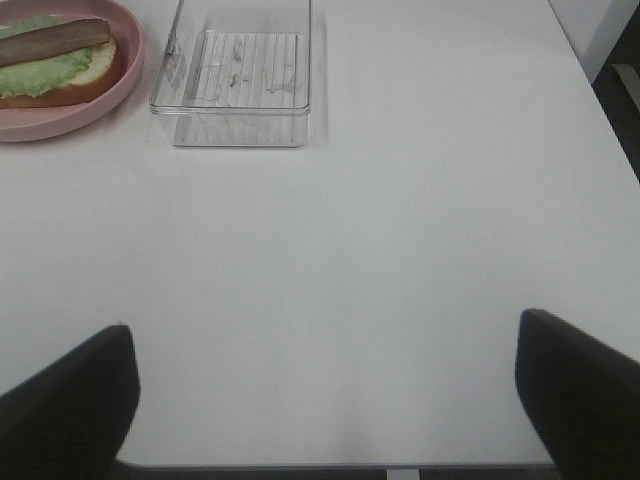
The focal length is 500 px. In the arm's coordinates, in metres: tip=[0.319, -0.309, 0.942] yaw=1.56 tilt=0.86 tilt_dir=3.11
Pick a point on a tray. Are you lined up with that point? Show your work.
Tray: pixel (240, 84)
Spot straight below the gripper: (306, 440)
Error right in the image ≈ -0.066 m
Error up in the image ≈ 0.327 m
Image right, in the arm's axes = (cos(yaw), sin(yaw)) = (cos(1.56), sin(1.56)) = (0.011, 1.000)
Image up, in the arm's axes = (-sin(yaw), cos(yaw)) = (-1.000, 0.011)
Move = error right · image right + error up · image up = -0.066 · (0.011, 1.000) + 0.327 · (-1.000, 0.011) = (-0.328, -0.062) m
New position = tip + move = (0.319, -0.309) + (-0.328, -0.062) = (-0.009, -0.371) m
Distance to move = √((-0.328)² + (-0.062)²) = 0.334 m
Lined up (within 0.02 m)? 0.334 ≥ 0.02, so no
